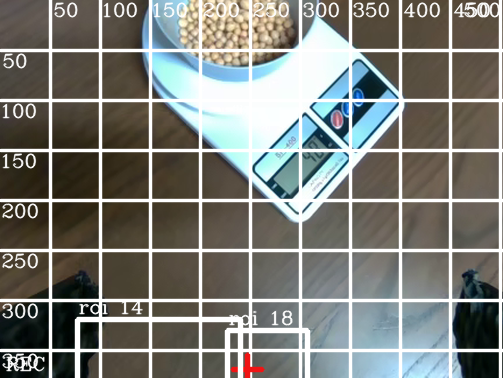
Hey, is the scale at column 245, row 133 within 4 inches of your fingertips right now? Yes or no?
No.
